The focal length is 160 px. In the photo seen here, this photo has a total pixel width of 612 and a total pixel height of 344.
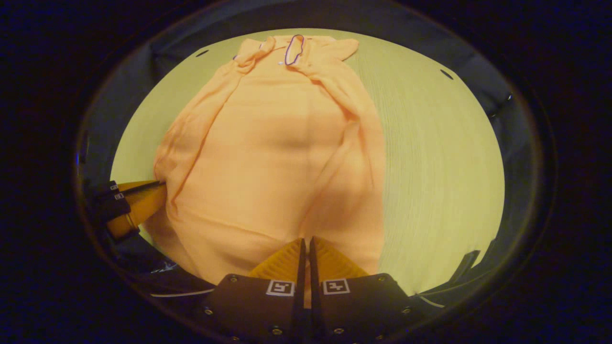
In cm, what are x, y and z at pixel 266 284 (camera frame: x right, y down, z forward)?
(-2.2, 6.7, 6.2)

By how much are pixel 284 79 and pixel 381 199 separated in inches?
8.19

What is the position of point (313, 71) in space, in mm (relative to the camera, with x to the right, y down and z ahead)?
(9, -163, 163)

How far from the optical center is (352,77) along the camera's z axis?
0.159 m

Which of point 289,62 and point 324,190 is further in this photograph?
point 289,62

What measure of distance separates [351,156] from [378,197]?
0.169ft

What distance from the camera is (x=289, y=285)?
0.062m

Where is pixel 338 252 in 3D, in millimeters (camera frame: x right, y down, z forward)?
(26, 72, 109)

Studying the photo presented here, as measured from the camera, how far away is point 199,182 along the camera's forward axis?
146 millimetres

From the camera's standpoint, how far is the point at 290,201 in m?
0.138

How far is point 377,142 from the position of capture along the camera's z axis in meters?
0.143

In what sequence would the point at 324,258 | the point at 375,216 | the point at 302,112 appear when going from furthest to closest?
1. the point at 302,112
2. the point at 375,216
3. the point at 324,258

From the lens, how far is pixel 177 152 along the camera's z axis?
0.148m

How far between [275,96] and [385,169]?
15.9cm

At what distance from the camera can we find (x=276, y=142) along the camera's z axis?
0.488 feet

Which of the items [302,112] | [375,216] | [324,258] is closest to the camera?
[324,258]

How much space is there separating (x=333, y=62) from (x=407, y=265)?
32.3 cm

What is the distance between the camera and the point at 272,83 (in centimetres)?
16.8

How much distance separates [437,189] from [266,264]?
0.643 feet

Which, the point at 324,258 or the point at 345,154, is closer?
the point at 324,258

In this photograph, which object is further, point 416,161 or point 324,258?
point 416,161

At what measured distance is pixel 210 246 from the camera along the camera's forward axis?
135mm

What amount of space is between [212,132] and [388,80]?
0.276 meters
